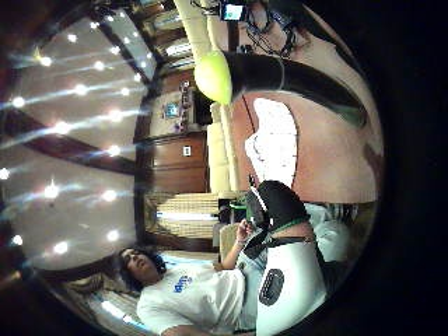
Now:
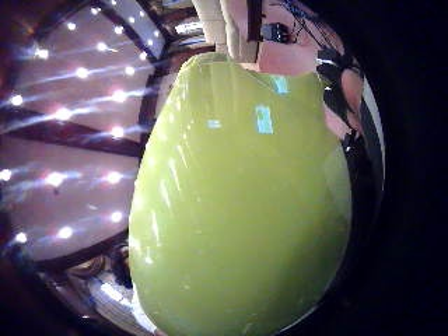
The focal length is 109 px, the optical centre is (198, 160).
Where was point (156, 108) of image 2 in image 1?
[150, 128]
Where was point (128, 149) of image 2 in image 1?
[124, 167]
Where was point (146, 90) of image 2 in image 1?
[140, 110]
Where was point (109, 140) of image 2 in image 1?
[107, 158]
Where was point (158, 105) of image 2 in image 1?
[152, 126]
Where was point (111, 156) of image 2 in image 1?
[107, 173]
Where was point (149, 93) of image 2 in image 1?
[143, 113]
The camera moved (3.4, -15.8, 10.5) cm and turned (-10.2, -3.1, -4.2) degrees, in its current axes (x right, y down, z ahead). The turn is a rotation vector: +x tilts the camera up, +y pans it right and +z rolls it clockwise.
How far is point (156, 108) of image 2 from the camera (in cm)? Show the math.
In image 1: (150, 128)
Lens distortion: too large to triangulate
Depth ≈ 376.2 cm
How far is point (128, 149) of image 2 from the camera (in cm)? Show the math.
In image 1: (124, 167)
Lens distortion: too large to triangulate
Depth ≈ 348.9 cm
